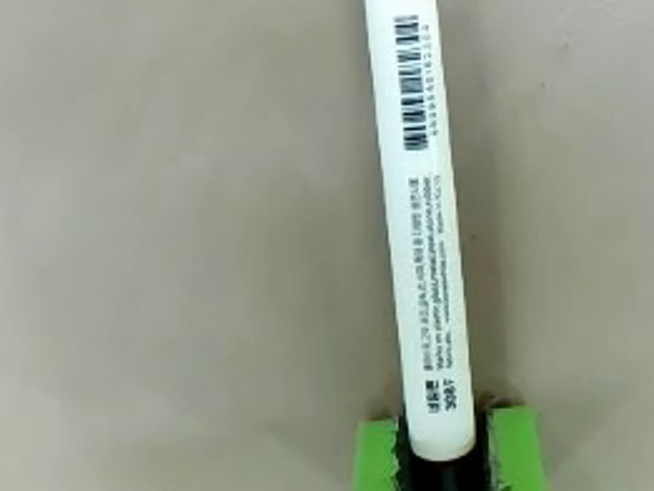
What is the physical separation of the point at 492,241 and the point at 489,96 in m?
0.024

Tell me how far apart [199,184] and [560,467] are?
0.269 feet

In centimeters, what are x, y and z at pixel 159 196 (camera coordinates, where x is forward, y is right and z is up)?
(14.6, -2.7, 0.8)

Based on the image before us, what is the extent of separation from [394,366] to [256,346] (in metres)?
0.024

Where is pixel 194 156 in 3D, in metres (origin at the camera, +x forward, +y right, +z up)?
(0.143, -0.021, 0.014)

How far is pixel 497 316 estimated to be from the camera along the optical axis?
0.489 ft

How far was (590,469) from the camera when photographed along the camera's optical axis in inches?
6.26

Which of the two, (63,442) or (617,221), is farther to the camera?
(63,442)

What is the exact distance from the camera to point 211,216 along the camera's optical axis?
5.78 inches

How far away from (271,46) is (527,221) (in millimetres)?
49

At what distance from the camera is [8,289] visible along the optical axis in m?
0.156

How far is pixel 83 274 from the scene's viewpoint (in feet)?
0.502

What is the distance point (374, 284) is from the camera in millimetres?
149

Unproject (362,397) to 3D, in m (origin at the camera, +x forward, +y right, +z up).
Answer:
(0.157, 0.006, -0.026)

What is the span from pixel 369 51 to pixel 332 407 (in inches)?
2.55

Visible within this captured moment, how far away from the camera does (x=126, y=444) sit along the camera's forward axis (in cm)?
16.5

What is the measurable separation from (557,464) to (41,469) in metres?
0.099

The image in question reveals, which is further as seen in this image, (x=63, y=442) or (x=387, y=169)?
(x=63, y=442)

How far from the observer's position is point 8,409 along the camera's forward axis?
16.5 cm

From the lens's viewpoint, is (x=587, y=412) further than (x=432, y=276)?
Yes

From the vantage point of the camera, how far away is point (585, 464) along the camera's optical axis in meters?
0.159
